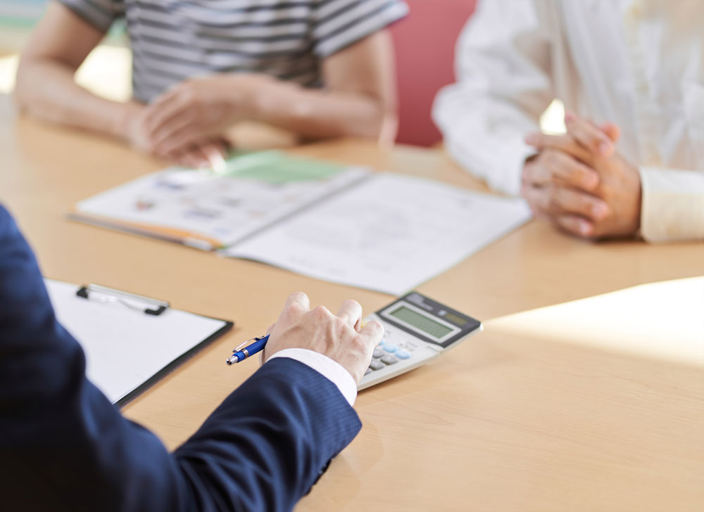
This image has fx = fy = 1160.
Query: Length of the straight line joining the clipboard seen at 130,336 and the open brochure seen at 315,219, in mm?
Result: about 302 mm
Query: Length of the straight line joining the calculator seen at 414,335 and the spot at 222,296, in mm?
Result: about 193 mm
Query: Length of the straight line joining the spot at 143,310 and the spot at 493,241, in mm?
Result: about 364 mm
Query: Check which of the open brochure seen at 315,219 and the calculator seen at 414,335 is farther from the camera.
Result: the open brochure
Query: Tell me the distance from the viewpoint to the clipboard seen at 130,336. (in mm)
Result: about 957 mm
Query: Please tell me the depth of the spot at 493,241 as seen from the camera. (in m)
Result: about 1.155 m
